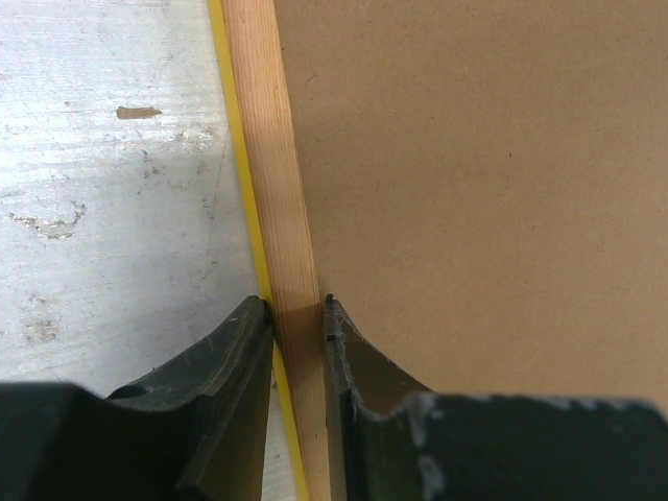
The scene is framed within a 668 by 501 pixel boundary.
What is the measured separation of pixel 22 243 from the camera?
0.413 feet

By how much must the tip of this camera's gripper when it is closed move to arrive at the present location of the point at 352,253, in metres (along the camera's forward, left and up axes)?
(0.013, -0.019, 0.018)

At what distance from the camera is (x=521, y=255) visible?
188mm

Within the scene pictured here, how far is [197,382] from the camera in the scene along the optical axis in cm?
7.7

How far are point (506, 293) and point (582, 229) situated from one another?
46 mm

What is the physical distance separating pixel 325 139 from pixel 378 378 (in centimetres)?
9.5

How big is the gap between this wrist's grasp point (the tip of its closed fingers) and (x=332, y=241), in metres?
0.027

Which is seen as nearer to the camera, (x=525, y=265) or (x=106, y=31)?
(x=106, y=31)

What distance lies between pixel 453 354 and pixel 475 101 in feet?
0.320

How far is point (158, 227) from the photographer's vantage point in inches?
5.47

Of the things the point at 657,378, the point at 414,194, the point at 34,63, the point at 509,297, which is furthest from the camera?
the point at 657,378

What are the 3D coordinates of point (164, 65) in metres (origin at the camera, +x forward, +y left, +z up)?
(0.134, 0.051, 0.056)

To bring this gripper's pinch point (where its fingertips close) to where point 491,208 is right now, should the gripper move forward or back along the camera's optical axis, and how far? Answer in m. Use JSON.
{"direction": "forward", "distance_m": 0.032}

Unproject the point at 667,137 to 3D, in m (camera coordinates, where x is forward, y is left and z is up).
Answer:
(0.209, -0.149, 0.051)

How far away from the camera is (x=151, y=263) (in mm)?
140

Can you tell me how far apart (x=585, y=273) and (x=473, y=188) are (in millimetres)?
70

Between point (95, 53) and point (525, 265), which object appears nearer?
point (95, 53)

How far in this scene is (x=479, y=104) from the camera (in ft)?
0.569

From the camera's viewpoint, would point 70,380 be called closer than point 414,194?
Yes

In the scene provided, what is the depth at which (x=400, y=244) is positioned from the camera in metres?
0.168

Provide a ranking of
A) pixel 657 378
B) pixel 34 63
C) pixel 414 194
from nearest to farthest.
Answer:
pixel 34 63
pixel 414 194
pixel 657 378

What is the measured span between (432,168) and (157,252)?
0.102 meters

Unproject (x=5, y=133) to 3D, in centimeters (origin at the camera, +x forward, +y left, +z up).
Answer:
(12.1, 9.2, 3.3)

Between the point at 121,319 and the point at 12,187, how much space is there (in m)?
0.049

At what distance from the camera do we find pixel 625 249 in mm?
208

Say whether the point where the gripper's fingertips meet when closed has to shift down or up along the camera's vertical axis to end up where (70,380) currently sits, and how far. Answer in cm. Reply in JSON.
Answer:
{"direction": "down", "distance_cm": 2.2}

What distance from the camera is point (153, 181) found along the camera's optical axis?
0.137 meters
